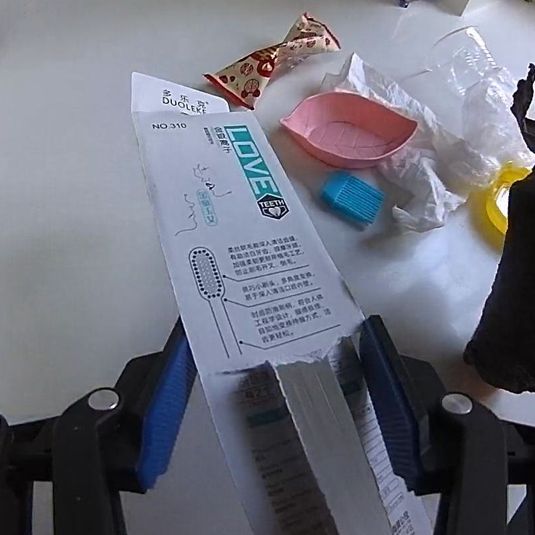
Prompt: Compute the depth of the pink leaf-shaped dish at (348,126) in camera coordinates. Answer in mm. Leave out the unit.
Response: 302

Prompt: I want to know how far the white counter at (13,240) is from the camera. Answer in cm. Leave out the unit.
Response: 21.4

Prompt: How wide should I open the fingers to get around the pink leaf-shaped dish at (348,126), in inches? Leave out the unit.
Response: 3.1

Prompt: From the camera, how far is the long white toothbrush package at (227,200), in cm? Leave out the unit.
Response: 14.2

